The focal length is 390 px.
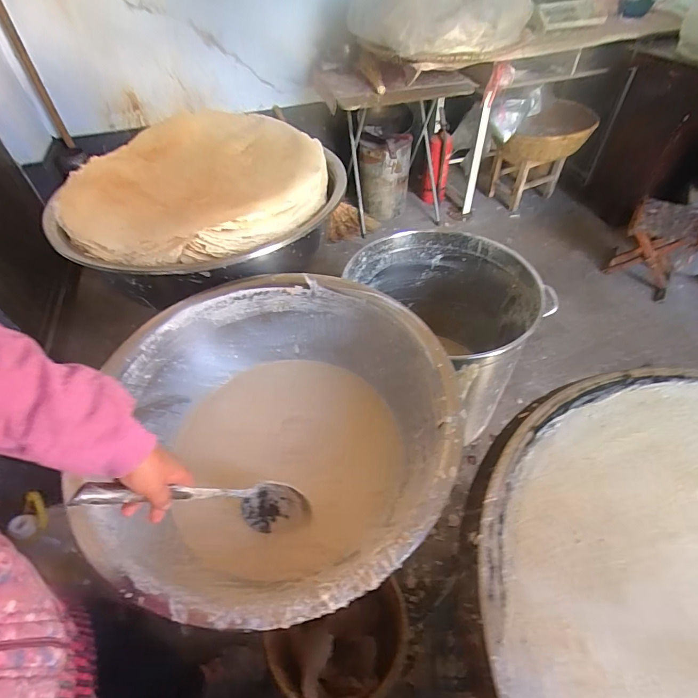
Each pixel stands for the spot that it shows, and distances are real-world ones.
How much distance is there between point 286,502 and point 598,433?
1.512ft

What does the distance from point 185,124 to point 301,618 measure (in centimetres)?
119.3

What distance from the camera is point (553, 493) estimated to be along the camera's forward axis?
44.6 cm

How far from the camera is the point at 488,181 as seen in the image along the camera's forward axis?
2.412 metres

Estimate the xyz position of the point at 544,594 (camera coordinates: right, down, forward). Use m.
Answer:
(0.191, 0.240, 0.381)

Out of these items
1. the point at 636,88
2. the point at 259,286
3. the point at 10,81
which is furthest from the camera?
the point at 636,88

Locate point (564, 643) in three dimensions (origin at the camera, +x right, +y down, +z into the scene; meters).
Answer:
(0.196, 0.267, 0.354)

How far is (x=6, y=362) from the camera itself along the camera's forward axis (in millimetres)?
310

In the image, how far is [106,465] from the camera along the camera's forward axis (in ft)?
1.208

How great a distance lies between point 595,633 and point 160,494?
0.442 metres

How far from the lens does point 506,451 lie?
1.600 ft

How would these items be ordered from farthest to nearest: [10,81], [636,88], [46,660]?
[636,88] > [10,81] > [46,660]

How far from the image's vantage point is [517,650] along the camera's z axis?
0.354m

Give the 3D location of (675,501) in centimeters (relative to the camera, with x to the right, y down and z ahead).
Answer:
(36.1, 16.9, 43.2)

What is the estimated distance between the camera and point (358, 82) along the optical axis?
69.60 inches

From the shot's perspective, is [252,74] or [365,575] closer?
[365,575]

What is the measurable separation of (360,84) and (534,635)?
6.632 feet

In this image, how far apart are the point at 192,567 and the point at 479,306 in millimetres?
1114

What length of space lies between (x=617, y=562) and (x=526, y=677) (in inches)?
5.75

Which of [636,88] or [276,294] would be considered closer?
[276,294]

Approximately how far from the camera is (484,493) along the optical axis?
18.05 inches

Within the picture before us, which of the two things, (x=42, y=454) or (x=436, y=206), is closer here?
(x=42, y=454)

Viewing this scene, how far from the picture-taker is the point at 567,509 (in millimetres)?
433
